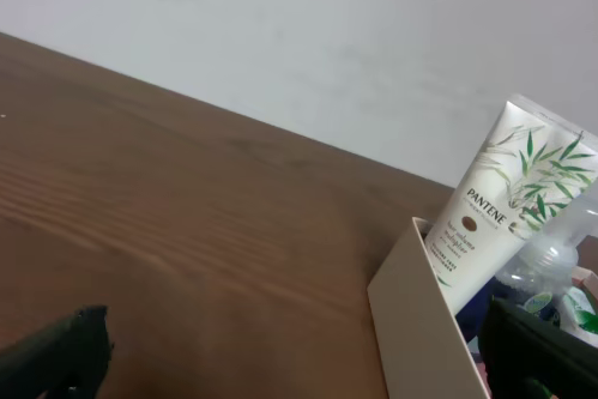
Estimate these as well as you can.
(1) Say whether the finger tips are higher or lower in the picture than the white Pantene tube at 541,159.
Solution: lower
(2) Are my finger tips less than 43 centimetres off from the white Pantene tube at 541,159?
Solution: yes
